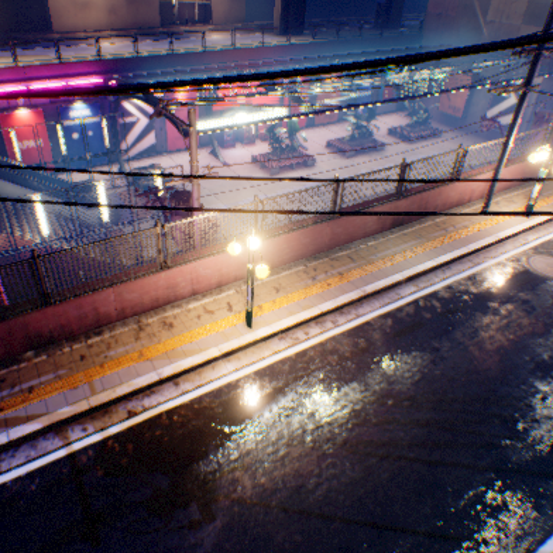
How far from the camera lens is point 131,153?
31670 mm

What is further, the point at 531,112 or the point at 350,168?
the point at 531,112

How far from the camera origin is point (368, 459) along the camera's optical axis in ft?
27.4

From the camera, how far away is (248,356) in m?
10.0

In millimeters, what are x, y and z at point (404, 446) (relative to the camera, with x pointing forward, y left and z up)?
(8614, -2262, -3011)

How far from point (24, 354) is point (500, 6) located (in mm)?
41624

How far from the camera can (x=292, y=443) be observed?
27.8 ft

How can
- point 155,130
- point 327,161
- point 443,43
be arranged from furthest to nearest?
point 443,43 > point 327,161 > point 155,130

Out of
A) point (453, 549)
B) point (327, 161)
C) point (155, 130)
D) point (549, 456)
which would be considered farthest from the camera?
point (327, 161)

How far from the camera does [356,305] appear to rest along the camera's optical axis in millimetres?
11625

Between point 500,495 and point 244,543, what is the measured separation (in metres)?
4.27

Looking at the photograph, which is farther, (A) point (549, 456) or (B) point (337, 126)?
(B) point (337, 126)

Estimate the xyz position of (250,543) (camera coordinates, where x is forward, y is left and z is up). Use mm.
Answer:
(7102, 422, -3947)

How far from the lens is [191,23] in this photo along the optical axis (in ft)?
166

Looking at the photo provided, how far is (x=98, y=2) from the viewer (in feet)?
139

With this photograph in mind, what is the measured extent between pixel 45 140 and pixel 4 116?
107 inches

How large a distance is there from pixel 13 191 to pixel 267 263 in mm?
15651

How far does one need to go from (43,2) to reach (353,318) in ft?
158

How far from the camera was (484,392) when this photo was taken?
31.9 feet

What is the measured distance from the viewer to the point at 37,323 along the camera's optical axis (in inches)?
357

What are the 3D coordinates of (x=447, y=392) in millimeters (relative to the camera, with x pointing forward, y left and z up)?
(9662, -3436, -2303)

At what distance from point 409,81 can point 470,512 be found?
1668 inches

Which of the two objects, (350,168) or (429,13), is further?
(429,13)
